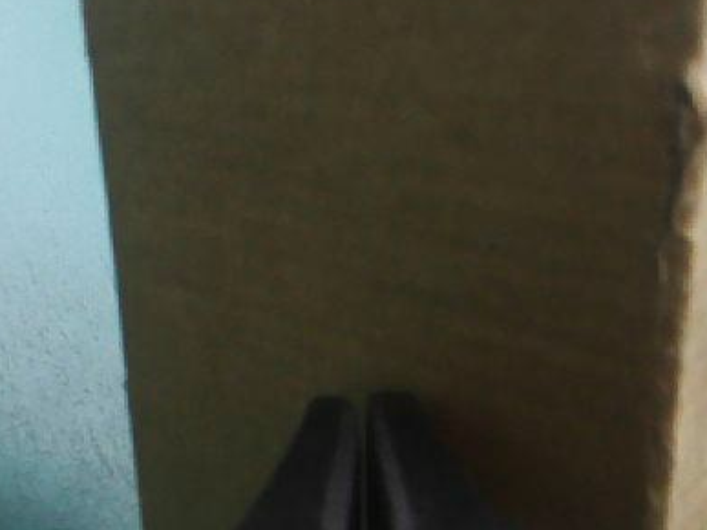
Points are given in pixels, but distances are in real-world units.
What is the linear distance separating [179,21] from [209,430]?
67 mm

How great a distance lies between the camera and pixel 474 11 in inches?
3.99

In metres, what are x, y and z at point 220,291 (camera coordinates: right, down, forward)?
(-0.021, 0.004, 0.143)

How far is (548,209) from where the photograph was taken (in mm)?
102

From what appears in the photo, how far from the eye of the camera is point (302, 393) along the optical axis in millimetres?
136

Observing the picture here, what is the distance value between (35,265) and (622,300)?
1.316 feet

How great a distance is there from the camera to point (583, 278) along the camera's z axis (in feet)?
0.333

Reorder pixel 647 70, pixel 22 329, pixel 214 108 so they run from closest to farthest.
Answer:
pixel 647 70 → pixel 214 108 → pixel 22 329

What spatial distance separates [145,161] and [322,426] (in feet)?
0.205

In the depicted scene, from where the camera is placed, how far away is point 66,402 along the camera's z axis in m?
0.421

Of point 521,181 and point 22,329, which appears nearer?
point 521,181

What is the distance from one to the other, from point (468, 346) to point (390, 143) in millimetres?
27

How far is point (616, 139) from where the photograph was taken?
0.095 meters

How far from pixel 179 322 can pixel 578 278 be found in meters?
0.074

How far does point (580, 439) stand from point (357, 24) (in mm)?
57

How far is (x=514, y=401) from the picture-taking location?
0.111 m

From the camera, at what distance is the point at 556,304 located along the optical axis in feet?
0.342

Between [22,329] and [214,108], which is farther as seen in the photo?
[22,329]

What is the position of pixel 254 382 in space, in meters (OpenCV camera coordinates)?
(-0.015, 0.018, 0.142)

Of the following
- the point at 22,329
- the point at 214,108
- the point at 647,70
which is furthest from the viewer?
the point at 22,329

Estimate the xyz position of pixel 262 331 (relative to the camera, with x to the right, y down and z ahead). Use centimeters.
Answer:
(-1.4, 1.0, 13.8)

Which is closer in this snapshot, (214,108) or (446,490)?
(446,490)

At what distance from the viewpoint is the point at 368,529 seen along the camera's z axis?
0.108 metres
